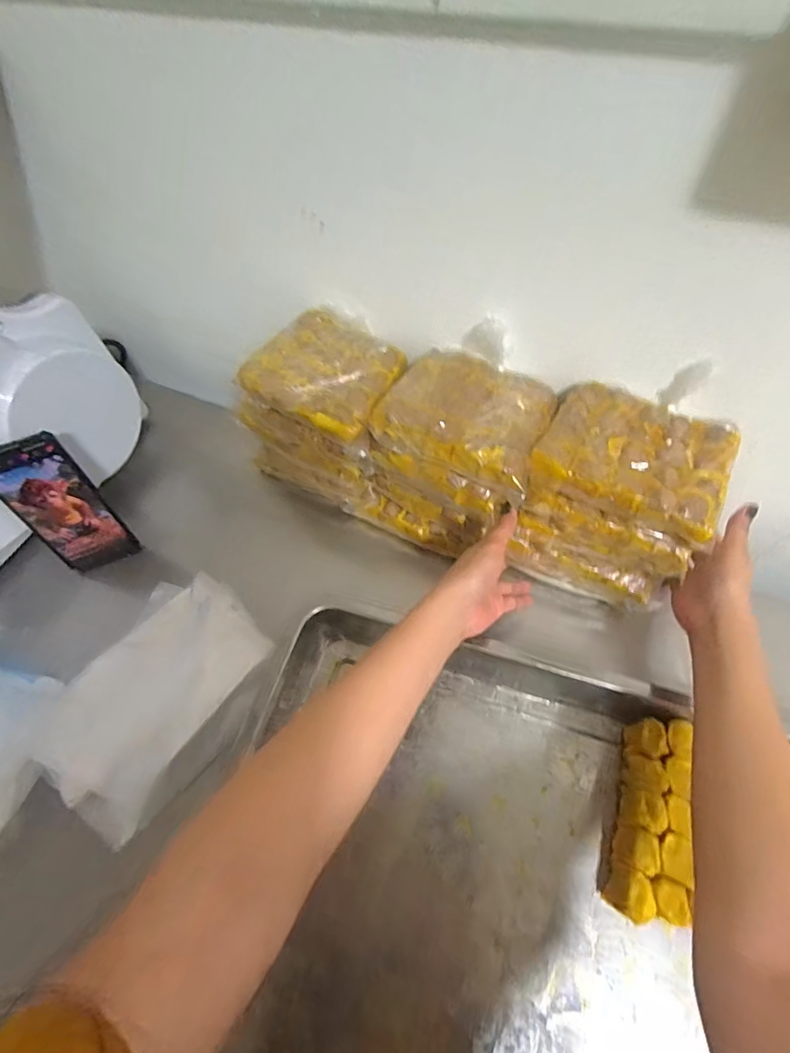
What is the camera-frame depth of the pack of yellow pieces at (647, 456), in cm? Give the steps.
Opposite edges: (551, 420), (726, 494)
Physical span across the view ≈ 16.3 cm
Span in pixels = √((726 - 551)² + (494 - 420)²) = 190 px
Focal length ≈ 480 px
Depth = focal length × physical span / span in pixels = 480 × 16.3 / 190 = 41.2 cm
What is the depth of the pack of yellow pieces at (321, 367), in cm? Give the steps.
Opposite edges: (249, 356), (366, 429)
Physical span across the view ≈ 13.9 cm
Span in pixels = √((366 - 249)² + (429 - 356)²) = 138 px
Depth = focal length × physical span / span in pixels = 480 × 13.9 / 138 = 48.3 cm
